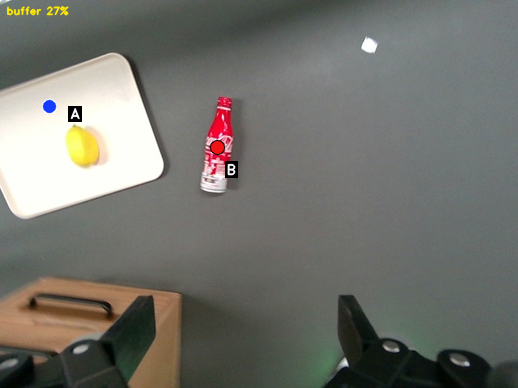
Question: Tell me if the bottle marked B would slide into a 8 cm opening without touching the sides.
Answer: yep

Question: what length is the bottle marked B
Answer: That's around 18.8 cm.

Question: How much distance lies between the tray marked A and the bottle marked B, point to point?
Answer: 37.4 cm

